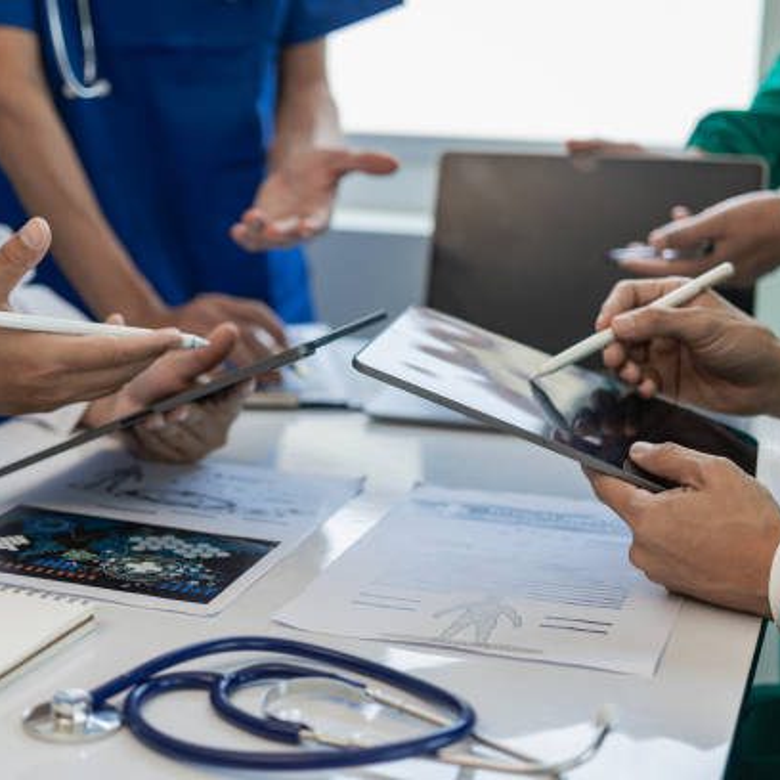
distance camera to the white paper document @ (148, 534) (meters): 1.39
depth of the stethoscope @ (287, 712) (meters): 1.12
the digital tablet @ (541, 404) maximum length (meters): 0.27
more distant of the white stylus pen @ (64, 325) / the blue stethoscope tubing: white stylus pen
depth at the digital tablet @ (541, 404) (meters): 1.42
